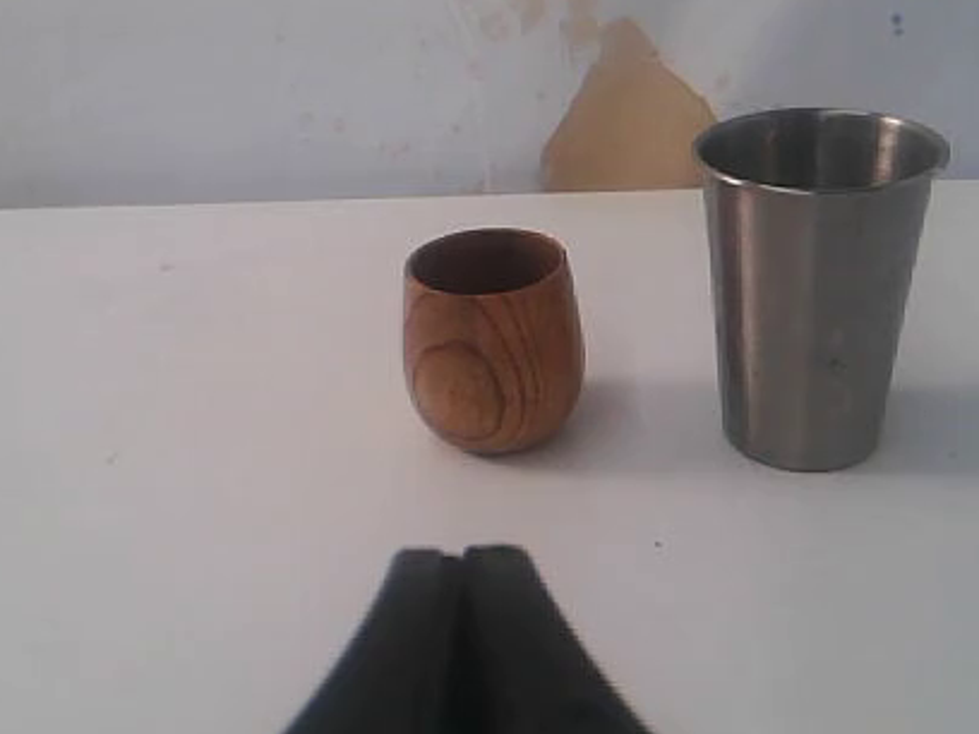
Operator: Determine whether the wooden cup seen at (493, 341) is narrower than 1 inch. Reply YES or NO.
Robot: NO
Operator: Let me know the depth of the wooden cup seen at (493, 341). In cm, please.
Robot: Maybe 44.3 centimeters.
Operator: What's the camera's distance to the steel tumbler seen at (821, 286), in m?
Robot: That's 0.407 meters.
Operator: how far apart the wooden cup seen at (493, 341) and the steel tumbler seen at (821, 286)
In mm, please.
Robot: About 119 millimeters.
